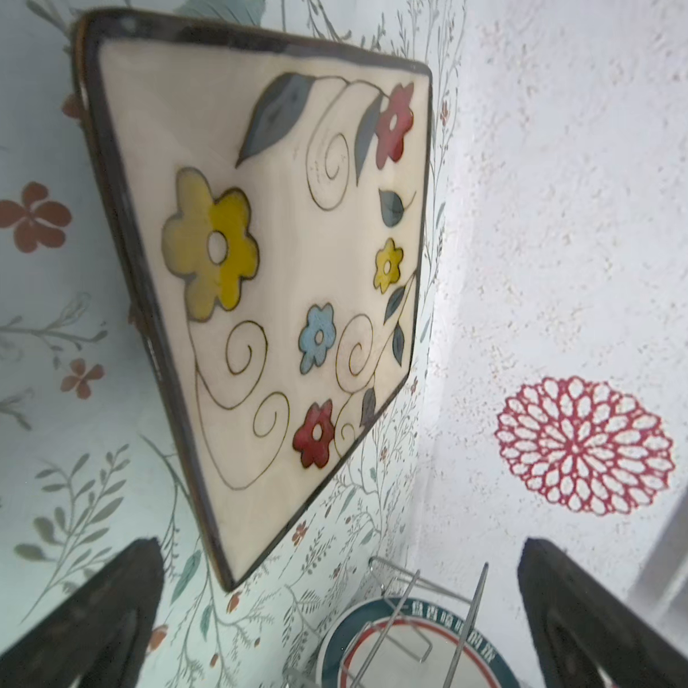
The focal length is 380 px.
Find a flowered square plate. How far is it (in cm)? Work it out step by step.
Position in the image: (261, 137)
Opposite edges: (219, 578), (256, 30)
Span in the image = sqrt((256 - 219)^2 + (578 - 30)^2) = 549 px
Actual span: about 19.8 cm
Distance from the camera = focal length * actual span / span in the image = 380 * 19.8 / 549 = 13.7 cm
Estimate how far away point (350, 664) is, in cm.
34.7
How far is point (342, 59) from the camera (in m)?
0.158
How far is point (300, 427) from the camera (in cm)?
21.5
